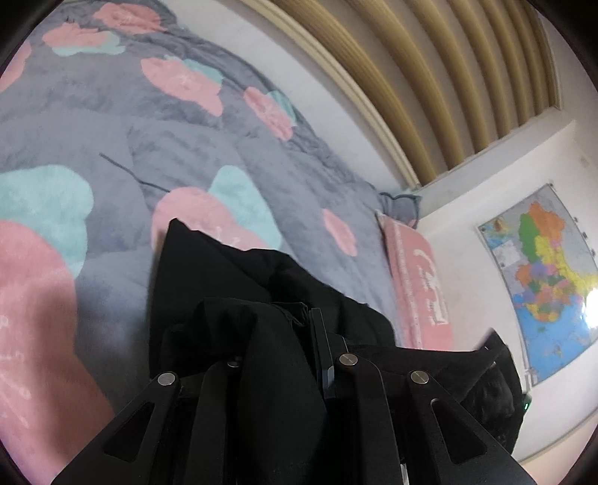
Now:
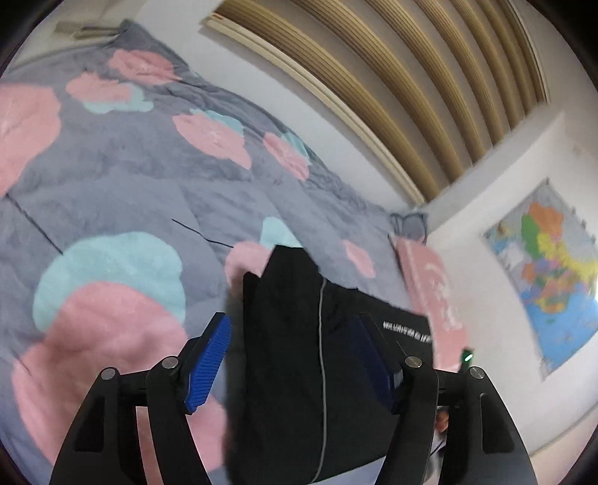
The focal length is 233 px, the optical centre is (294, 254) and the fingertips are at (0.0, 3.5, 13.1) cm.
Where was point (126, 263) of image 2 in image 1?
[32, 201]
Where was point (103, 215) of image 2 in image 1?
[27, 149]
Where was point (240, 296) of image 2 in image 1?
[159, 253]
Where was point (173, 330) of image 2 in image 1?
[62, 286]
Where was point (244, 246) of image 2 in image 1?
[186, 192]
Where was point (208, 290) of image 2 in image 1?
[120, 240]
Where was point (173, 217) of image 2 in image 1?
[104, 152]
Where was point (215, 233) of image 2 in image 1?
[152, 174]
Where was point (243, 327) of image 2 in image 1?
[153, 294]
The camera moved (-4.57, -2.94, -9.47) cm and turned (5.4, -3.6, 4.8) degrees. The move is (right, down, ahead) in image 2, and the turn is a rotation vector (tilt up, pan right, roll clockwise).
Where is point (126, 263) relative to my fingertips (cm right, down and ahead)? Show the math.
In image 1: (32, 201)
Lens distortion: too large to triangulate
Depth ≈ 21.0 cm
Right of the camera ≈ -18.8 cm
Down from the camera ≈ 1.0 cm
Offset = (right, down, depth) − fingertips = (-18.8, 1.0, 21.0) − (0.0, 3.5, 13.1) = (-18.8, -2.5, 7.9) cm
Would the fingertips close on that exact spot? no
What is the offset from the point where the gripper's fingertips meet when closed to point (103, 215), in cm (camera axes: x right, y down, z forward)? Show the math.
In image 1: (27, 149)
Lens distortion: too large to triangulate
Depth ≈ 20.9 cm
Right of the camera ≈ -23.4 cm
Down from the camera ≈ -4.8 cm
Offset = (right, down, depth) − fingertips = (-23.4, -4.8, 20.9) − (0.0, 3.5, 13.1) = (-23.4, -8.3, 7.8) cm
Would the fingertips close on that exact spot? no
